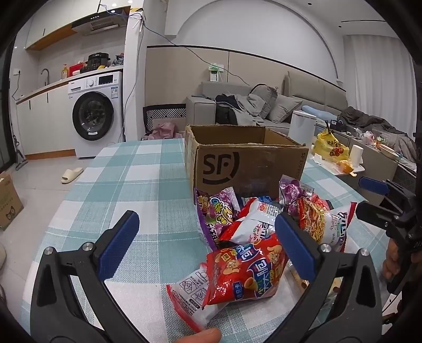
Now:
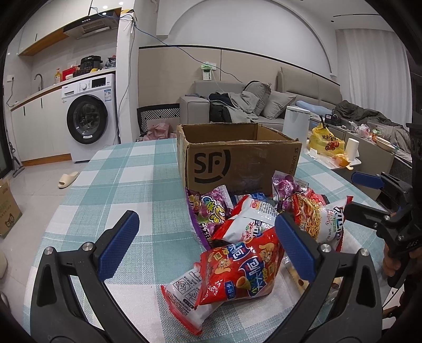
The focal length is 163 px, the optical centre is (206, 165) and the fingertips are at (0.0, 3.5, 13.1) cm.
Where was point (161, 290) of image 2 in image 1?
[167, 289]
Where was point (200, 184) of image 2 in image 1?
[208, 185]
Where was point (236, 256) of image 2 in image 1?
[244, 257]
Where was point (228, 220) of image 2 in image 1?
[236, 222]
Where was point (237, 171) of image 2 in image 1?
[245, 174]
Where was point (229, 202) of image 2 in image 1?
[236, 204]
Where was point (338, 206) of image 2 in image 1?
[342, 211]
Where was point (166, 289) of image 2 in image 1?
[172, 288]
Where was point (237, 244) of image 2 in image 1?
[245, 245]
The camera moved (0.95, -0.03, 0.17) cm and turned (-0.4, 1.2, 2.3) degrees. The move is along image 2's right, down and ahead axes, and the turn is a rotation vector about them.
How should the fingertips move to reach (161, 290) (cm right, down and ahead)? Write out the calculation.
Match in image 1: (167, 289)
Lens distortion: too large to triangulate
Depth by eye: about 14.5 cm
Right of the camera: about -5.3 cm
Down from the camera: about 14.8 cm
Offset = (right, down, depth) - fingertips = (-5.3, 14.8, 14.5) - (0.0, 3.5, 13.1) = (-5.3, 11.3, 1.4) cm
Between the fingers? no
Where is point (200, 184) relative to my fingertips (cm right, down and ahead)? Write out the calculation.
Match in image 1: (208, 185)
Lens distortion: small
With the camera's turn undone = (208, 185) rotated by (0.4, -1.2, -2.3) degrees = (205, 184)
Parallax in x = 205 - 200 = 5 px, too small to triangulate
Depth by eye: about 29.4 cm
Right of the camera = (x - centre x) * depth / focal length = (200 - 206) * 29.4 / 163 = -1.1 cm
Down from the camera = (y - centre y) * depth / focal length = (184 - 165) * 29.4 / 163 = 3.4 cm
Offset = (right, down, depth) - fingertips = (-1.1, 3.4, 29.4) - (0.0, 3.5, 13.1) = (-1.1, -0.1, 16.3) cm
Between the fingers? no
